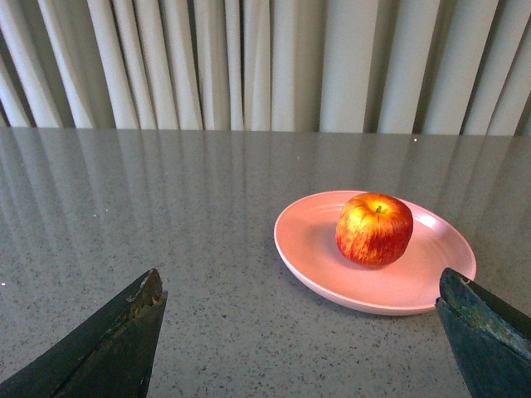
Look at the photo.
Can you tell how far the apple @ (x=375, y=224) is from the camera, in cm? About 29 cm from the camera.
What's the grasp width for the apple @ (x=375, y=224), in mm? About 66 mm, judging by the image.
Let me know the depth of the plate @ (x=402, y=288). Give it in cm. About 31 cm.
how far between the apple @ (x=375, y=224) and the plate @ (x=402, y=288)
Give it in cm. approx 7 cm
